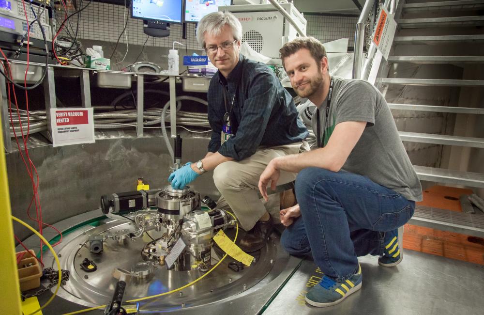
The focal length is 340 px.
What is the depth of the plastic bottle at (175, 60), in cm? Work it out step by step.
Edge pixels: (177, 41), (171, 74)
Real size ~ 26.9 cm
Size in pixels = sqrt((177 - 171)**2 + (74 - 41)**2) = 34 px
Distance = focal length * real size / size in pixels = 340 * 26.9 / 34 = 269.0 cm
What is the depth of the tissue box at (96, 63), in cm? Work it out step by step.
Edge pixels: (84, 61), (110, 64)
Real size ~ 18.3 cm
Size in pixels = sqrt((110 - 84)**2 + (64 - 61)**2) = 26 px
Distance = focal length * real size / size in pixels = 340 * 18.3 / 26 = 239.3 cm
